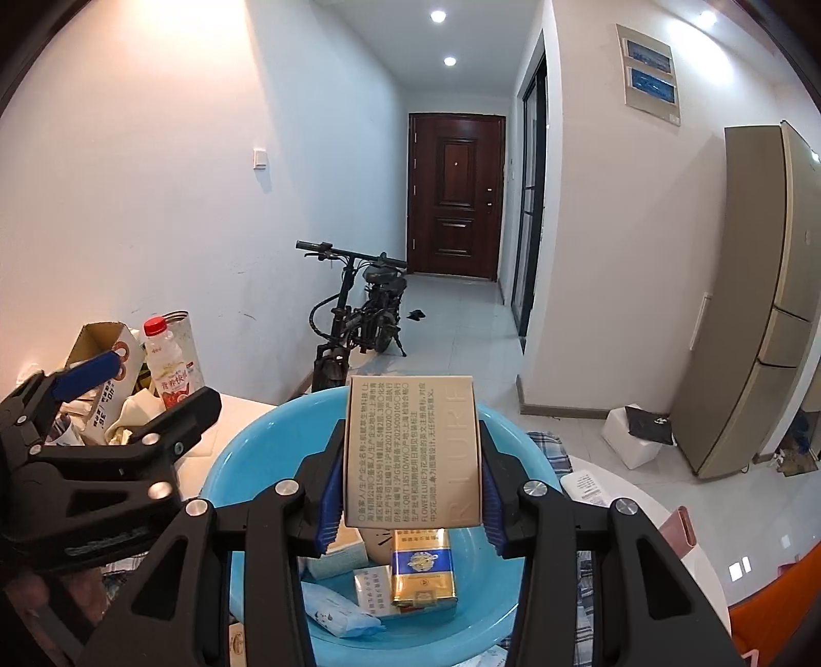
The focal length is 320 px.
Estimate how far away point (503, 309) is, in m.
3.062
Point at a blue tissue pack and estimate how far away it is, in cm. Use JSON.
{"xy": [336, 610], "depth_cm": 18.5}
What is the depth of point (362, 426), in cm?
9.8
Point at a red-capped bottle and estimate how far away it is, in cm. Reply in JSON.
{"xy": [167, 367], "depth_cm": 37.3}
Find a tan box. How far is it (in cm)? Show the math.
Position in the image: (413, 453)
Edge pixels: (344, 453), (480, 453)
Span in pixels = 480 - 344 = 136 px
Physical span ≈ 4.3 cm
Depth = focal length · physical span / span in pixels = 320 · 4.3 / 136 = 10.1 cm
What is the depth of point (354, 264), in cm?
130.5
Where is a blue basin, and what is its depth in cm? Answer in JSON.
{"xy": [256, 462], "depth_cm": 27.4}
